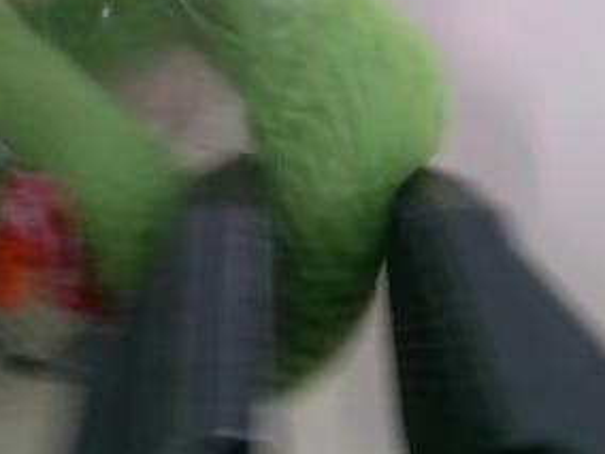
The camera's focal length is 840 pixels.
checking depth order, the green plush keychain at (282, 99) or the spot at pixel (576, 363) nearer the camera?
the spot at pixel (576, 363)

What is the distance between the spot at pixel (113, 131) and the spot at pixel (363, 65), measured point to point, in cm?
2.9 centimetres

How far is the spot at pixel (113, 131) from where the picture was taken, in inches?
3.6 inches

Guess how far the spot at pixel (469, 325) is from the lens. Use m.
0.070 metres

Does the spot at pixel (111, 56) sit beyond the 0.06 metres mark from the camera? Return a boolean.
true

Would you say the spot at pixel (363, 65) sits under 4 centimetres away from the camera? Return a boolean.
false

